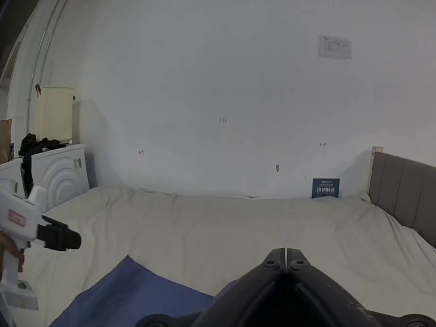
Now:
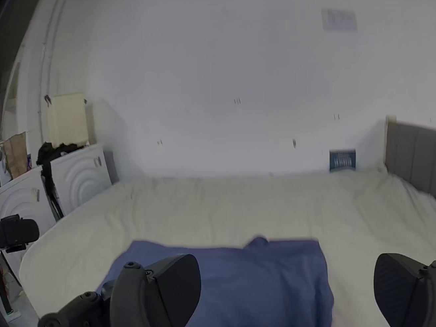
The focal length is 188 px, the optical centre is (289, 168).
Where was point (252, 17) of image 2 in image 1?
[248, 34]
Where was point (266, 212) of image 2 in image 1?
[242, 240]
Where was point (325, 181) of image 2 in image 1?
[306, 209]
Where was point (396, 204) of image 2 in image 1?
[378, 238]
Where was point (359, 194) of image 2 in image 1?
[340, 226]
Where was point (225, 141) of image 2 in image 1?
[207, 159]
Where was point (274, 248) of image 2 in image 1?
hidden
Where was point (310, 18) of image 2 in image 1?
[306, 41]
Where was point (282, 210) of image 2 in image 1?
[259, 238]
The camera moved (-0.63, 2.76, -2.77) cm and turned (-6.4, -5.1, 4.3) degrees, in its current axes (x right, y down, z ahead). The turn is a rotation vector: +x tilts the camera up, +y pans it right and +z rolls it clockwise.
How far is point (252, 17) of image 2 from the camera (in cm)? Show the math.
Same point in image 1: (248, 34)
Lens distortion: too large to triangulate
Depth by eye: about 92.3 cm
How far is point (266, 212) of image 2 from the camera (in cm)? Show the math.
Same point in image 1: (242, 240)
Lens distortion: small
Without the rotation = (242, 240) rotated by (6.4, 5.1, -4.3) degrees = (265, 218)
Disparity in y = 218 - 212 = 6 px, too small to triangulate
Depth by eye: about 70.9 cm
